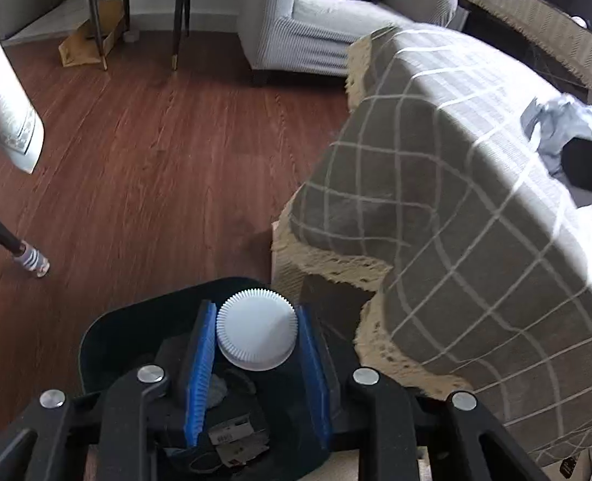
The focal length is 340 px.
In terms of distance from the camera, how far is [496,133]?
0.600 feet

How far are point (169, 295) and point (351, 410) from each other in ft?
0.942

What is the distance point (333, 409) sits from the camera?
75 mm

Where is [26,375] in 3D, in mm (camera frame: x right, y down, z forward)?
(-492, 264, 438)

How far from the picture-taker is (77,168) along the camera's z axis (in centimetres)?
73.8

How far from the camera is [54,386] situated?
1.470 ft

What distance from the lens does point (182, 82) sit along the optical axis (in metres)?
1.054

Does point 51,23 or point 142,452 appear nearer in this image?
point 142,452

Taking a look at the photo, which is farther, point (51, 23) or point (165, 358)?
point (51, 23)

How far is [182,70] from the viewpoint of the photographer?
1107 millimetres

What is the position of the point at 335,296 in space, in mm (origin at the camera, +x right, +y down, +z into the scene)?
(63, 89, 525)

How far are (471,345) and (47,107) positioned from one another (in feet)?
4.226

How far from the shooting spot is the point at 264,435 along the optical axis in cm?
48.3

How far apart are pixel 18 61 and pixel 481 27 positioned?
2.261 meters

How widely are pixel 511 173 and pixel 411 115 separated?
0.244ft

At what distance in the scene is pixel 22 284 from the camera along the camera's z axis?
53.1 cm

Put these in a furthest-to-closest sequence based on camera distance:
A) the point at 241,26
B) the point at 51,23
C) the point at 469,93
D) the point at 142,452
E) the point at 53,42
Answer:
the point at 51,23 > the point at 53,42 > the point at 241,26 > the point at 469,93 > the point at 142,452

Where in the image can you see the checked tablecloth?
[465, 215]

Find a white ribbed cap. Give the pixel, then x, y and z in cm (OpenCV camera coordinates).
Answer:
(257, 329), at (-1.4, 3.3, 11.9)

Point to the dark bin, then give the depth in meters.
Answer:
(128, 329), 0.330 meters
